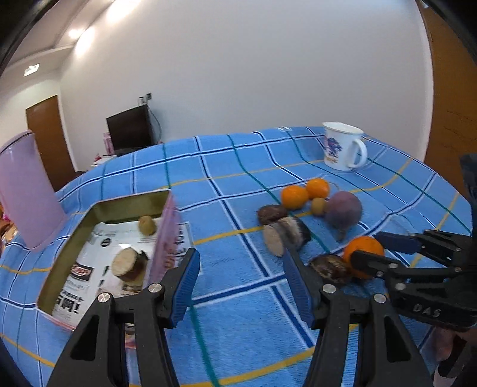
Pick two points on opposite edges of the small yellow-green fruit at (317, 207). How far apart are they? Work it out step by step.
Actual size ≈ 2.6 cm
Edges: (316, 216), (319, 197)
Size in pixels = √((319 - 316)² + (216 - 197)²) = 19 px
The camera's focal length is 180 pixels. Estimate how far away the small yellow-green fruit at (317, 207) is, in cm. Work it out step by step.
Distance from the camera = focal length × actual size / size in pixels = 180 × 2.6 / 19 = 24.6 cm
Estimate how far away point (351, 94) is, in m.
0.929
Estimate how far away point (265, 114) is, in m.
1.253
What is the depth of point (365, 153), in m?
0.302
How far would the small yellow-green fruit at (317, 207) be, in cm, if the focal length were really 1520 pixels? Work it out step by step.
Distance from the camera = focal length × actual size / size in pixels = 1520 × 2.6 / 19 = 208.0 cm
